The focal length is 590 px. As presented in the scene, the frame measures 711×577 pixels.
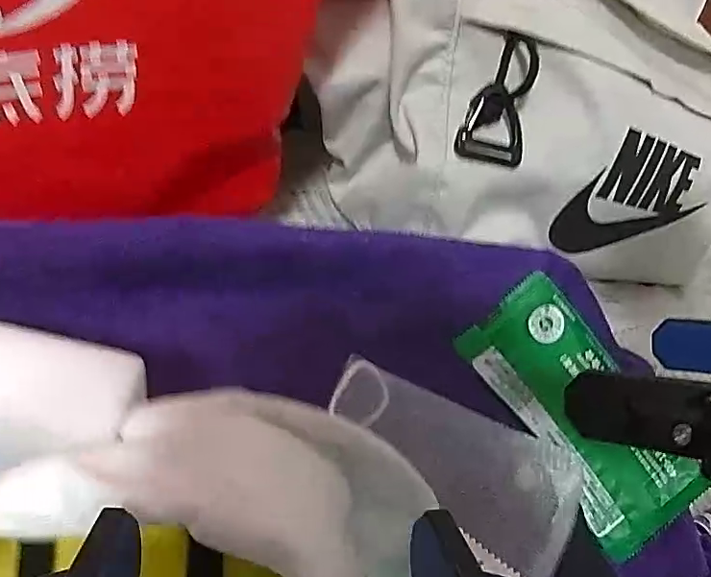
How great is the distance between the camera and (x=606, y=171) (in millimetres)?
282

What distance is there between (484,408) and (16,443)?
0.614 feet

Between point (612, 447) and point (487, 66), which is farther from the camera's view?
point (487, 66)

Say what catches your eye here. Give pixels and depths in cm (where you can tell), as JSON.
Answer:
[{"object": "white sock", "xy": [277, 550], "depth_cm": 11.7}, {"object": "beige Nike bag", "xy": [555, 89], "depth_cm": 26.0}, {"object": "purple towel", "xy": [190, 300], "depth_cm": 23.2}, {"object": "mesh drawstring pouch", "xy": [469, 464]}, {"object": "green sachet", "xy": [542, 364], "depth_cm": 25.4}, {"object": "white sponge block", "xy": [8, 377], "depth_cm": 13.6}]

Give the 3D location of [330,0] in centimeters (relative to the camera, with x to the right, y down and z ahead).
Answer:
(-0.8, -14.5, 27.1)

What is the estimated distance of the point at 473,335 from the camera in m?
0.271

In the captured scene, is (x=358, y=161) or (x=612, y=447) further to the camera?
(x=358, y=161)

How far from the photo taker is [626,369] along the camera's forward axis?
0.245m

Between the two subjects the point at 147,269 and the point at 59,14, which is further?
the point at 147,269

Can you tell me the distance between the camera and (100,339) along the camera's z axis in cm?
21.1

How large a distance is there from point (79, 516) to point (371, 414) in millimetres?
121

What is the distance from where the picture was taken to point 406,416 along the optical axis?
21.9cm

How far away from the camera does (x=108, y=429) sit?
0.447 ft

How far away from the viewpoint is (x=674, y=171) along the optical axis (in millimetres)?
306

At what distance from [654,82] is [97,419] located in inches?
12.37

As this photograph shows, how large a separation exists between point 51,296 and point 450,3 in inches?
8.31

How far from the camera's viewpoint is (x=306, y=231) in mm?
243

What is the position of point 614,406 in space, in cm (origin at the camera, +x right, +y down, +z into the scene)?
(6.8, 2.8, 14.2)
